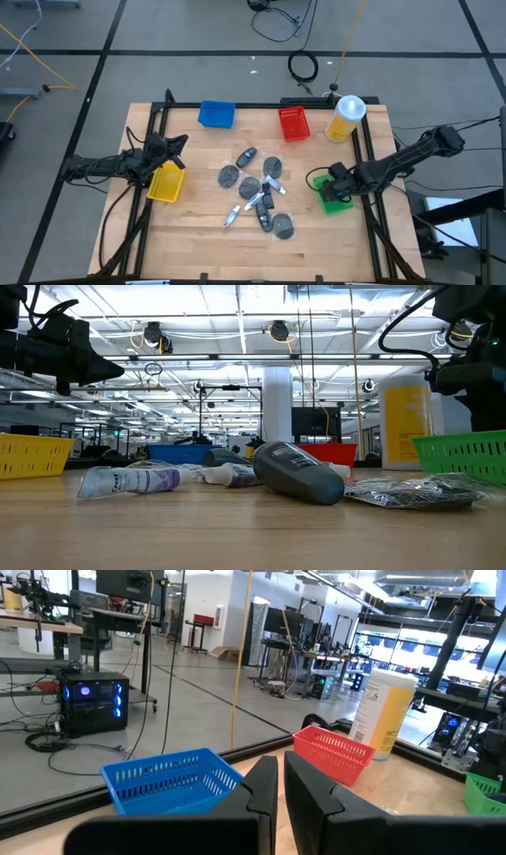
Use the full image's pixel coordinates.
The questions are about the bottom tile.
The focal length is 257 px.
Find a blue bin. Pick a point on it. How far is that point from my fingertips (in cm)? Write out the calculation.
Where the fingertips would meet: at (278, 760), depth ≈ 11.0 cm
Blue bin: at (170, 777), depth ≈ 36.7 cm
Ahead = object depth − fingertip depth = 36.7 − 11.0 = 25.7 cm
Right of the fingertips ≈ -13.2 cm
Down from the fingertips ≈ 7.0 cm
Total distance = √(ahead² + right² + down²) = √(25.7² + (-13.2)² + 7.0²) = 29.7 cm
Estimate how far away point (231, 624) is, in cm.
565.5
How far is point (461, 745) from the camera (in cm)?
72.1
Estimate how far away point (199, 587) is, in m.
5.560
